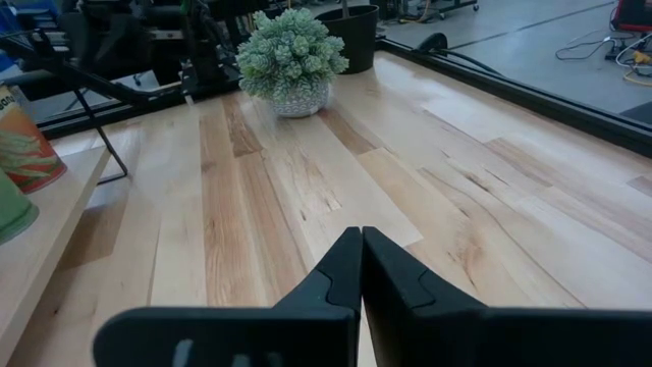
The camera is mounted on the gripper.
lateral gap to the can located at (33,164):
309 millimetres to the left
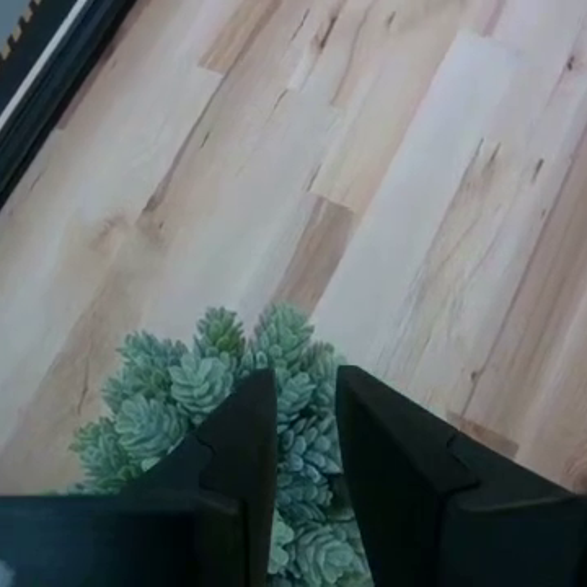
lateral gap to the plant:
39 millimetres to the left
